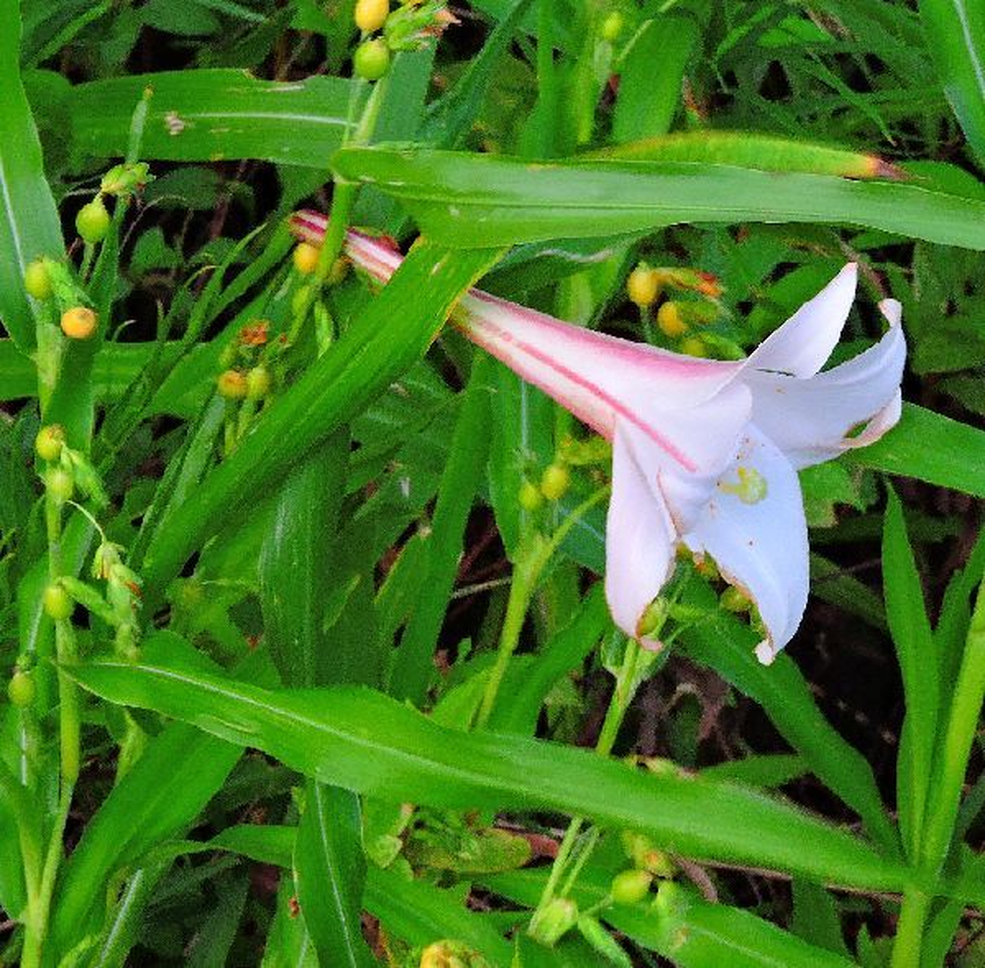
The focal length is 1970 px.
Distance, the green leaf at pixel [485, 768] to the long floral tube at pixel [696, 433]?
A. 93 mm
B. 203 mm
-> A. 93 mm
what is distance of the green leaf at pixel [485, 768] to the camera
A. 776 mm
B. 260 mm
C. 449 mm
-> C. 449 mm
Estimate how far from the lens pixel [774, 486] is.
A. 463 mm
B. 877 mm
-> A. 463 mm
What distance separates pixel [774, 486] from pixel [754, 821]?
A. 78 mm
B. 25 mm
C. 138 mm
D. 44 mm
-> A. 78 mm
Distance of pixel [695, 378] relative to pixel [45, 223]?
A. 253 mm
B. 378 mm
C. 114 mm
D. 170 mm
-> D. 170 mm
